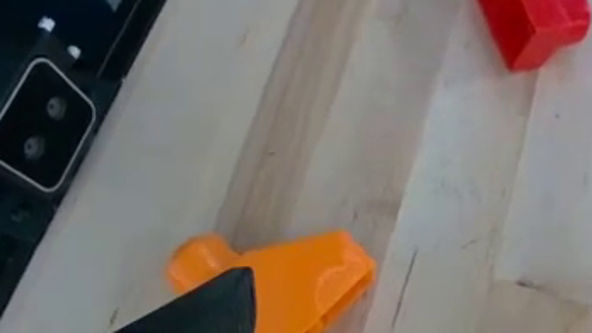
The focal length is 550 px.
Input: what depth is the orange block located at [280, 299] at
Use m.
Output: About 0.199 m.
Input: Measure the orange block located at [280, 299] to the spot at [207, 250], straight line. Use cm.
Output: They're about 3.6 cm apart.
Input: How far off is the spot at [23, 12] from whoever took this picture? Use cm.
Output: Depth: 30.5 cm.
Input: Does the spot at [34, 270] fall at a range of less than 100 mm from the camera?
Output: no
